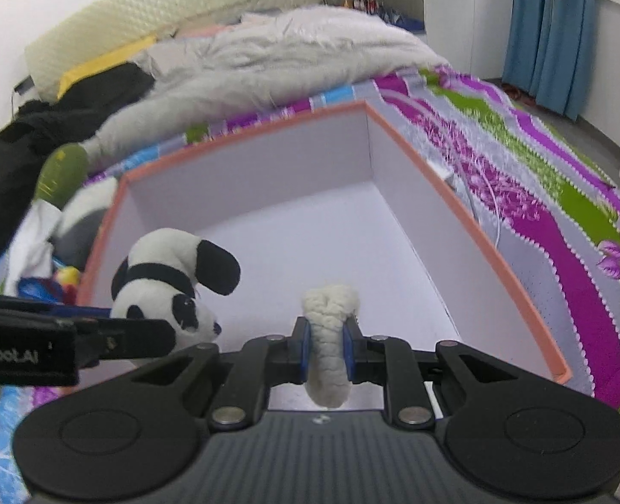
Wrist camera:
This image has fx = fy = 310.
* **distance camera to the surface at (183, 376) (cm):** 6.9
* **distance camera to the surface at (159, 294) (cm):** 15.8
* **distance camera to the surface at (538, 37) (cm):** 125.3
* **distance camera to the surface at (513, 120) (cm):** 47.5
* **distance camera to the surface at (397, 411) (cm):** 5.7
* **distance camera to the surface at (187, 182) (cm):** 36.1
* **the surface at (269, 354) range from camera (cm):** 8.7
